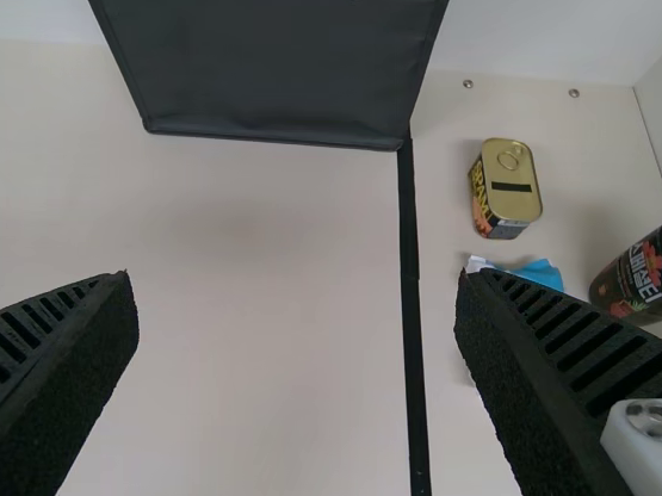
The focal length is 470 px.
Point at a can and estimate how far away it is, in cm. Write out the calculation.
Pixel: (502, 175)
Opposite edges: (500, 139), (510, 238)
Span in the image = sqrt((510 - 500)^2 + (238 - 139)^2) = 100 px
Actual span: about 10.9 cm
Depth = focal length * actual span / span in the image = 470 * 10.9 / 100 = 51.2 cm
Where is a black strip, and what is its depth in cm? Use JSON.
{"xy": [407, 205], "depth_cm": 50.9}
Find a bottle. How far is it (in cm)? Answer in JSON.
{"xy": [659, 280], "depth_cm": 38.8}
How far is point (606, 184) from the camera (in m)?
0.54
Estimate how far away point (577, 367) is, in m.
0.08
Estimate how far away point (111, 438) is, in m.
0.39
